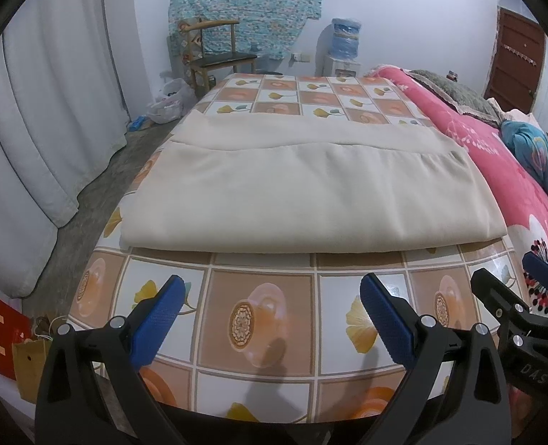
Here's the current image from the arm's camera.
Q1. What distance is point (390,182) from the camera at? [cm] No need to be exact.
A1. Point (390,182) sits 22 cm from the camera.

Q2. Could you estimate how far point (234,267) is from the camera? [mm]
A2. The range from the camera to point (234,267) is 202 mm.

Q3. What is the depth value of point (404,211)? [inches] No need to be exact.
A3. In camera coordinates, point (404,211) has a depth of 8 in.

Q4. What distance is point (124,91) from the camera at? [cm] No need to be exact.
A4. The camera is separated from point (124,91) by 124 cm.

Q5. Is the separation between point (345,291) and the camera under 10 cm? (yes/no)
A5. No

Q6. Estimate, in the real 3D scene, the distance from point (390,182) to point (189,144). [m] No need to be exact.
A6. Point (189,144) lies at a distance from point (390,182) of about 0.25 m.

